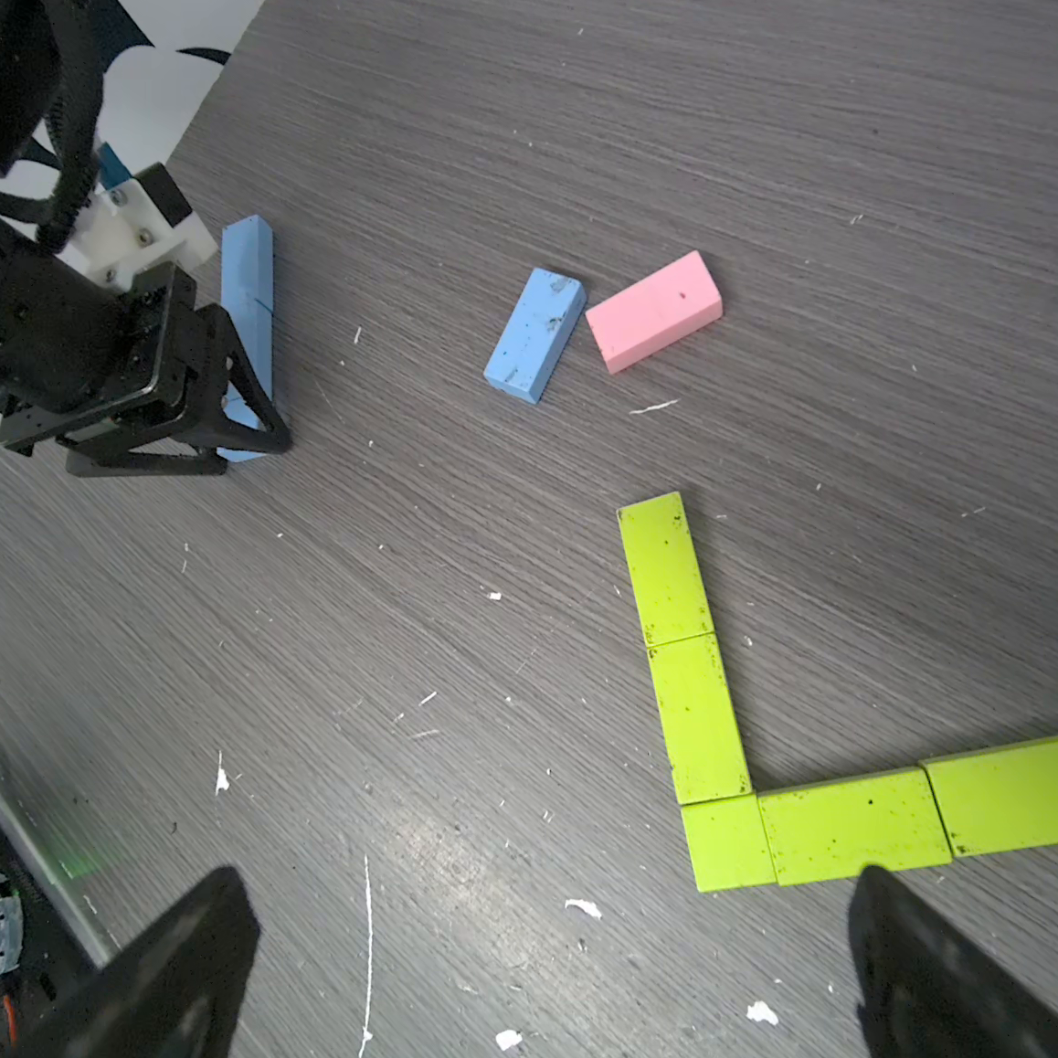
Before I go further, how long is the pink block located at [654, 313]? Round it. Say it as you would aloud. Six centimetres
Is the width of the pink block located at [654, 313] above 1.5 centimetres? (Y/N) Y
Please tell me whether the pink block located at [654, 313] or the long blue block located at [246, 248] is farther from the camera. The long blue block
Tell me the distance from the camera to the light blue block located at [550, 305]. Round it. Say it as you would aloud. Thirty-two centimetres
